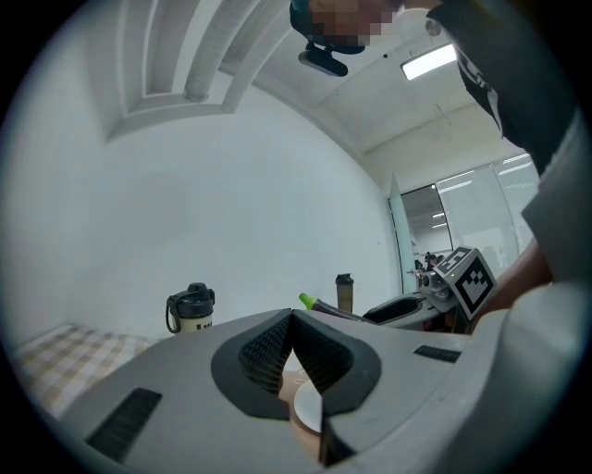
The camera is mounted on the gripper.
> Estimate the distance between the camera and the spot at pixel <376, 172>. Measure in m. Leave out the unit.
2.66
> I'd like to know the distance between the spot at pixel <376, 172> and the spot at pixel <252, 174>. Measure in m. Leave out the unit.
3.00
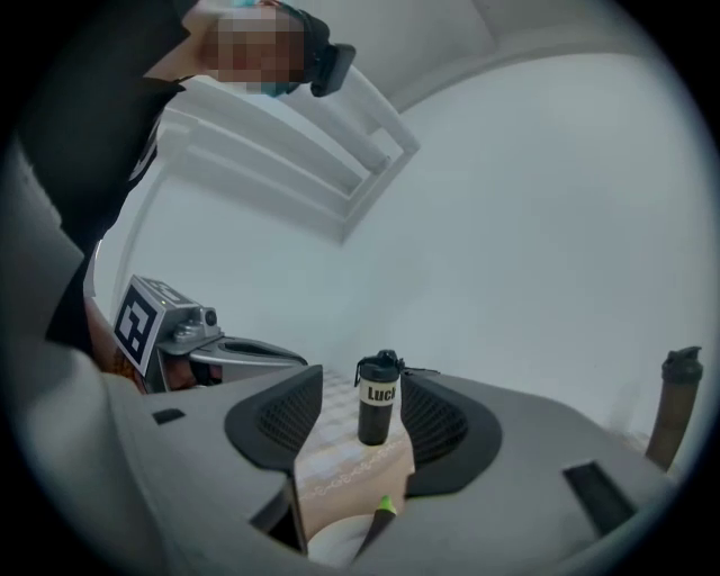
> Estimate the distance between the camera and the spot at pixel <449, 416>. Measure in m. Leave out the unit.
0.05
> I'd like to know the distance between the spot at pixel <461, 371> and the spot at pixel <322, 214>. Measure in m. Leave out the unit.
0.99
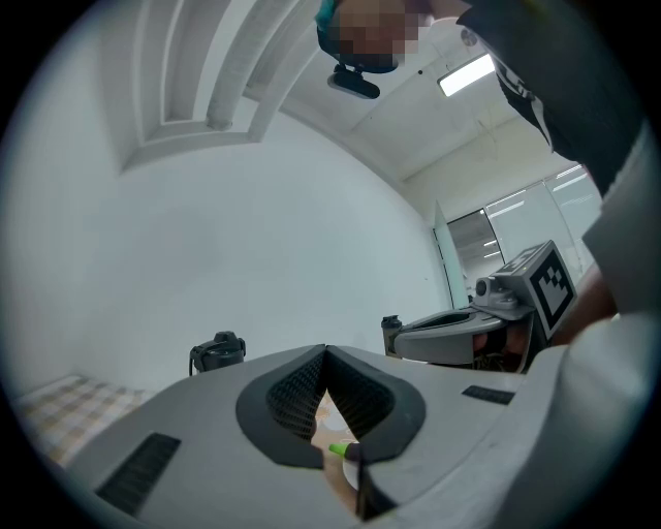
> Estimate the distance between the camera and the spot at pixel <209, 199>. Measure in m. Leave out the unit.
0.48
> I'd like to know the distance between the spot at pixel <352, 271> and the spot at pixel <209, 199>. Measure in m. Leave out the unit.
0.75
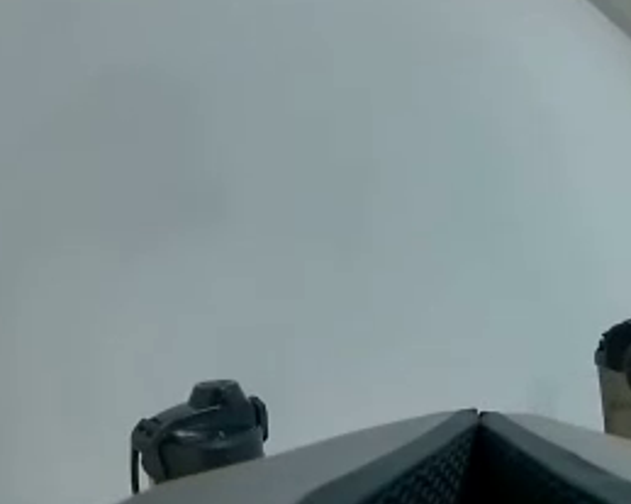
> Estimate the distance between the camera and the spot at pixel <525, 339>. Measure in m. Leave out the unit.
0.66
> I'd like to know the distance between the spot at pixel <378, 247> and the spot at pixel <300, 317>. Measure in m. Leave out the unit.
0.17
